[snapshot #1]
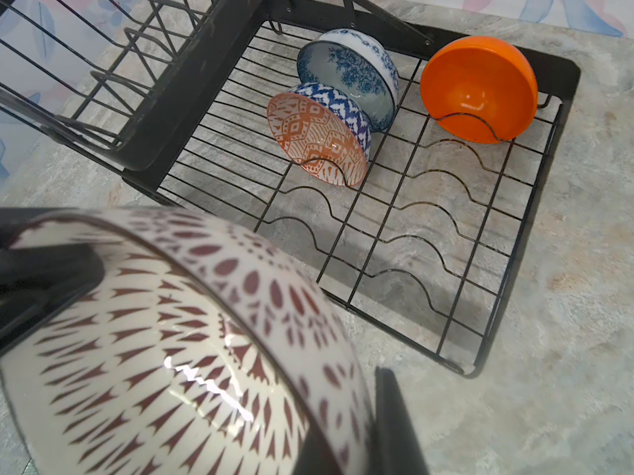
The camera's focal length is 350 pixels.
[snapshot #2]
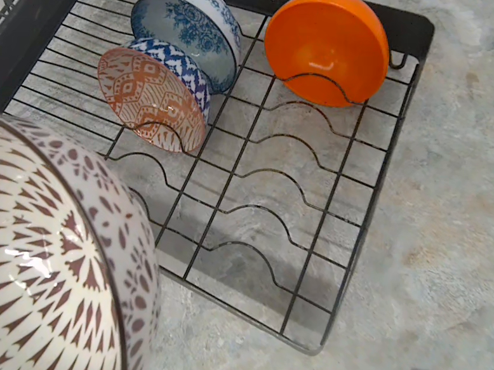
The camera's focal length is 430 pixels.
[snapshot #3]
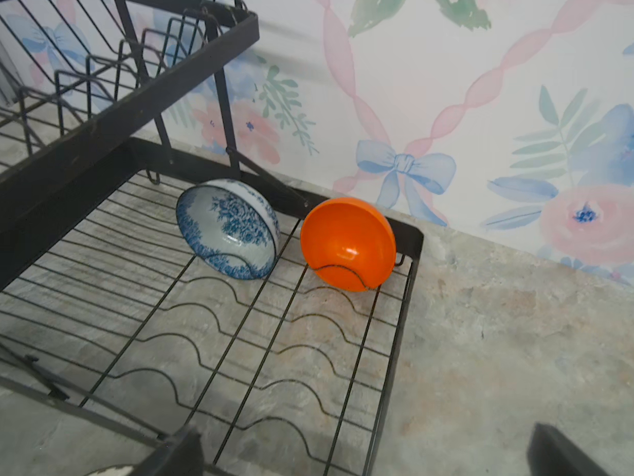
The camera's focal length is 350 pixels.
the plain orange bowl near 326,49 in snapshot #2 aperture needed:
11.1 centimetres
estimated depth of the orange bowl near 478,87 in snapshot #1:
35.5 centimetres
